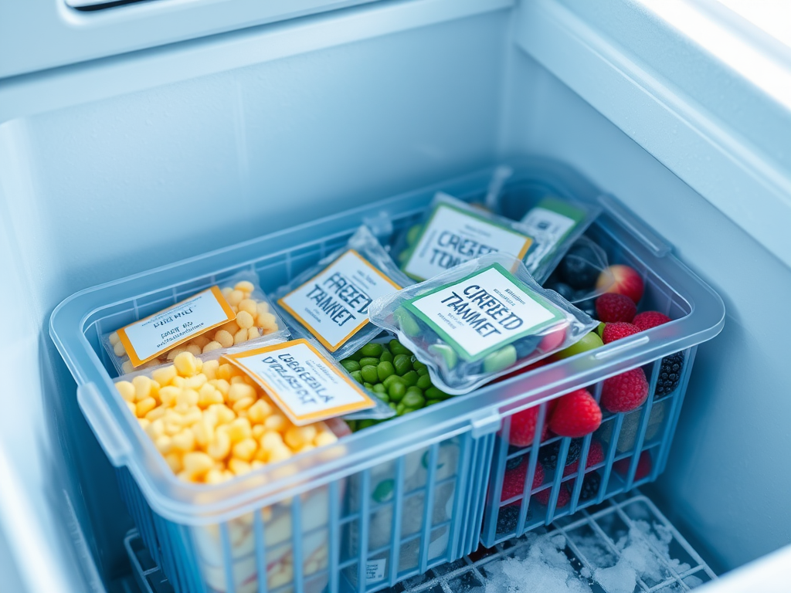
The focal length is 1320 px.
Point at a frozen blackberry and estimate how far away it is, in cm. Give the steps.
Position in the image: (670, 373)
Edges: (660, 396), (679, 352)
Size in the image = √((679 − 660)² + (396 − 352)²) = 48 px
True size ≈ 2.3 cm
Distance from the camera = focal length × true size ÷ size in the image = 1320 × 2.3 ÷ 48 = 63.2 cm
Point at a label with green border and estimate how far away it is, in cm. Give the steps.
Position in the image: (483, 312)
Edges: (407, 309), (559, 310)
Size in the image = √((559 − 407)² + (310 − 309)²) = 152 px
True size ≈ 7.1 cm
Distance from the camera = focal length × true size ÷ size in the image = 1320 × 7.1 ÷ 152 = 61.7 cm
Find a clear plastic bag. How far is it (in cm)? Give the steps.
Position in the image: (480, 321)
Edges: (374, 323), (592, 320)
Size in the image = √((592 − 374)² + (323 − 320)²) = 218 px
True size ≈ 10.2 cm
Distance from the camera = focal length × true size ÷ size in the image = 1320 × 10.2 ÷ 218 = 61.8 cm
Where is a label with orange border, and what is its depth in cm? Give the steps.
Position in the image: (301, 381)
Edges: (225, 354), (372, 406)
Size in the image = √((372 − 225)² + (406 − 354)²) = 156 px
True size ≈ 7.1 cm
Distance from the camera = focal length × true size ÷ size in the image = 1320 × 7.1 ÷ 156 = 60.1 cm
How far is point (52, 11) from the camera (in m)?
0.574
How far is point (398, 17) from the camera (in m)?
0.659
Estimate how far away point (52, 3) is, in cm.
57.2
